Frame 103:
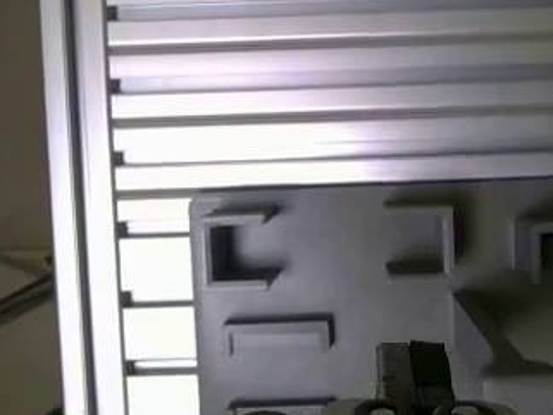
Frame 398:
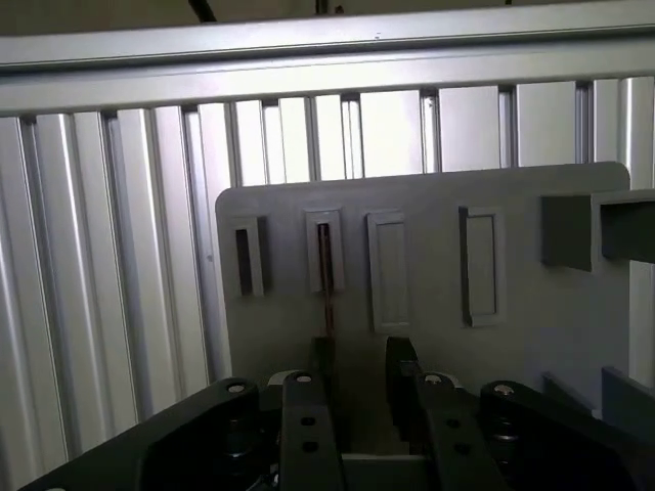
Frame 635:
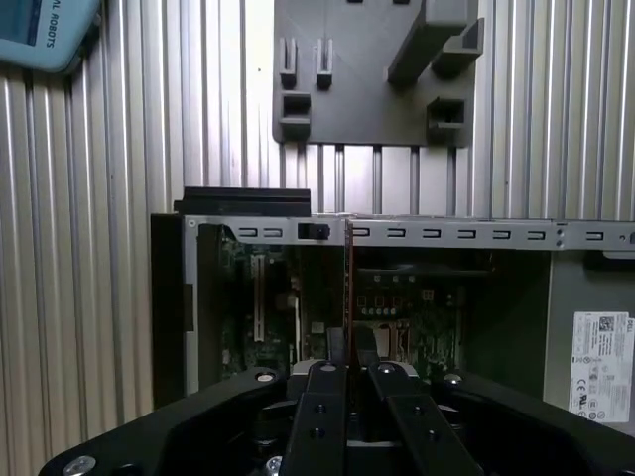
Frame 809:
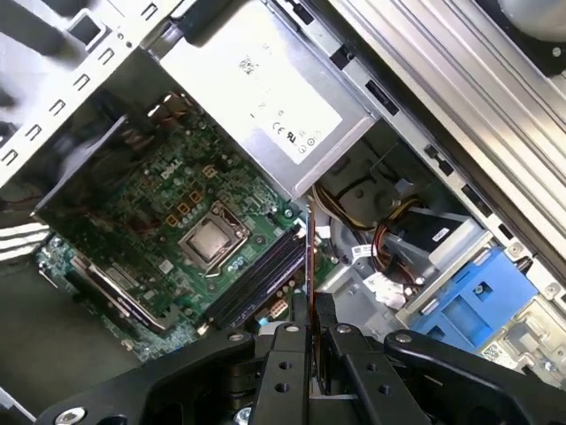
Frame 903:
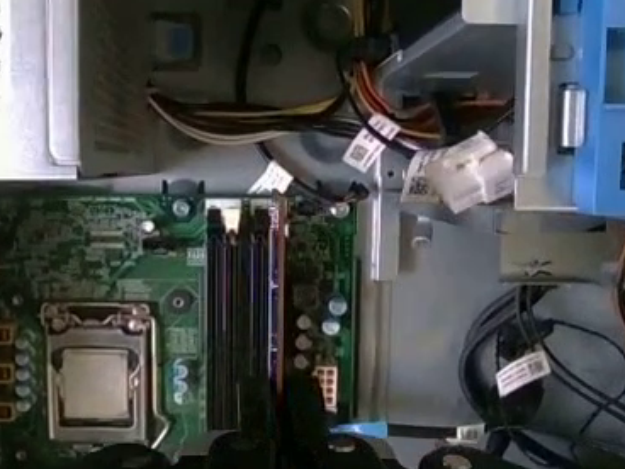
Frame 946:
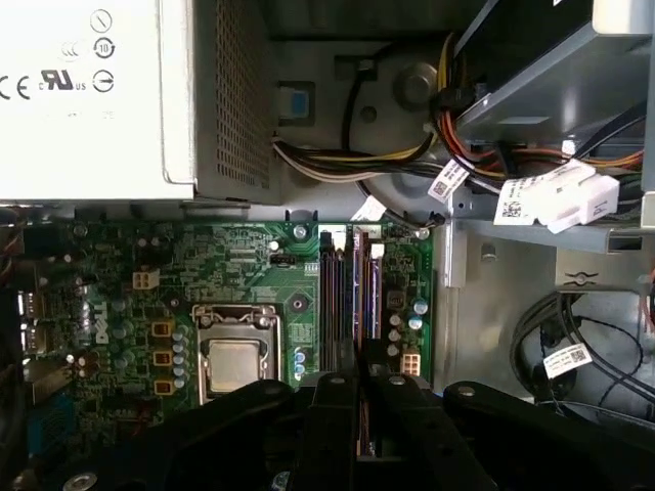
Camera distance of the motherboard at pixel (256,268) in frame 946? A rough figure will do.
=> About 0.24 m
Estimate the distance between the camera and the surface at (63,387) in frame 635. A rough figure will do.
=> About 0.42 m
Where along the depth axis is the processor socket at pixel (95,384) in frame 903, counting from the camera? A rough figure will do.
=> About 0.30 m
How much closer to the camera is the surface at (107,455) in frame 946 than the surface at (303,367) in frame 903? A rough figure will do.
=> 0.22 m
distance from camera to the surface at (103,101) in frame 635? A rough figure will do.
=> About 0.40 m
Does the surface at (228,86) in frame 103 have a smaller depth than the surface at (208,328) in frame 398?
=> No
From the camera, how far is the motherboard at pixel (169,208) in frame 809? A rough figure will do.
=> About 0.38 m
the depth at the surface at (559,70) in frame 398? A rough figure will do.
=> About 0.20 m
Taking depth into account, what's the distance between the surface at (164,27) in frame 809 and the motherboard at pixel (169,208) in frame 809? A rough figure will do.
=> About 0.20 m
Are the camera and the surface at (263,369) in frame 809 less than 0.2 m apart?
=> Yes
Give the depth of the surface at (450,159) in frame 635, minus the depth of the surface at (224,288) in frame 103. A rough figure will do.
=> 0.06 m
